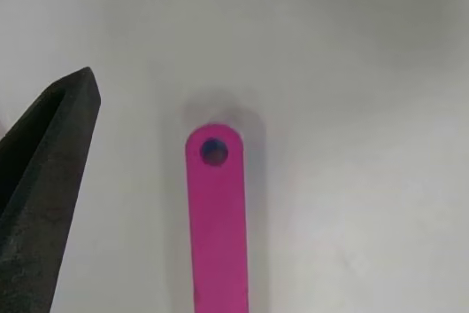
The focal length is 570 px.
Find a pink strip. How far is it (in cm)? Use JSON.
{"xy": [215, 152], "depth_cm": 20.2}
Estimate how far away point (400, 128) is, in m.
0.21
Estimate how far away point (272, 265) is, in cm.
21.7
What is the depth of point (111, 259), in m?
0.21
